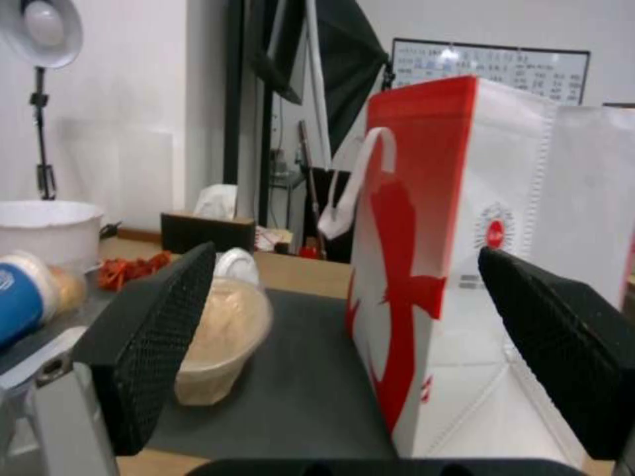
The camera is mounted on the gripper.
Q1. Which one's nearer, the point at (494, 108) or the point at (581, 61)?
A1. The point at (494, 108).

Q2. Give me the direct distance from the point at (91, 100) to the point at (550, 47). Roughly is fine. Spell it out.
A2. Two hundred ninety-four centimetres.

Q3. Let me know how far beyond the bag seen at (463, 252) the point at (163, 428) sits along the viewing direction. Roughly is fine. Spell it out. Don't guess: give 'can't see it' if it isn't shown.
A3. Seven centimetres.

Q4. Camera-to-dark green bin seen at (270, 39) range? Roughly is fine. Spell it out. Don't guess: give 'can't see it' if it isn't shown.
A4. can't see it

